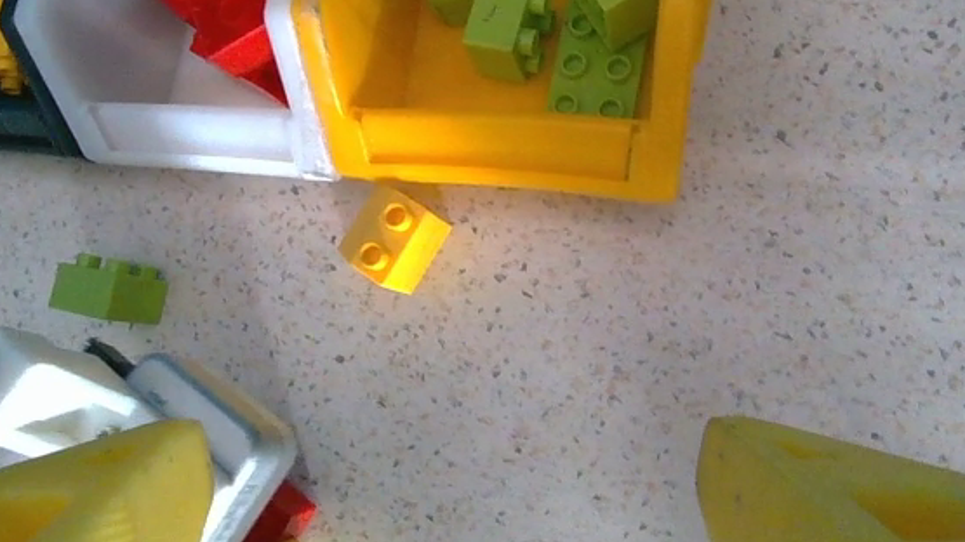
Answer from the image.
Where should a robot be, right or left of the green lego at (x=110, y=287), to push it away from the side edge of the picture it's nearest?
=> left
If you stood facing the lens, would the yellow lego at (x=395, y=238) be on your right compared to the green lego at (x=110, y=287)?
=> no
